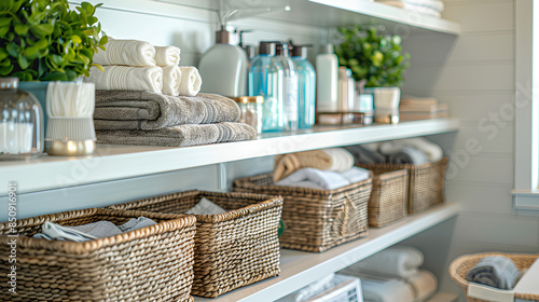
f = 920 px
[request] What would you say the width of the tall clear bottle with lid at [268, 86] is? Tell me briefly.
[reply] About 0.08 metres, judging by the image.
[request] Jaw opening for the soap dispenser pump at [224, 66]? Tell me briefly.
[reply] Something like 0.11 metres.
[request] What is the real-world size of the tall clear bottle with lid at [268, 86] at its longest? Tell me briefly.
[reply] 0.21 metres or so.
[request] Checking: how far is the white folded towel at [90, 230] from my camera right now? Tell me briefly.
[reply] It's 1.72 metres away.
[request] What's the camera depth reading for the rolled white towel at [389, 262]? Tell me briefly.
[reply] 2.73 metres.
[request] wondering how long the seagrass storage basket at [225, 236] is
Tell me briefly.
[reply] 0.36 metres or so.
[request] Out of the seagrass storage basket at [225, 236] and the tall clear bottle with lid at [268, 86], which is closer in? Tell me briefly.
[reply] Closer: the seagrass storage basket
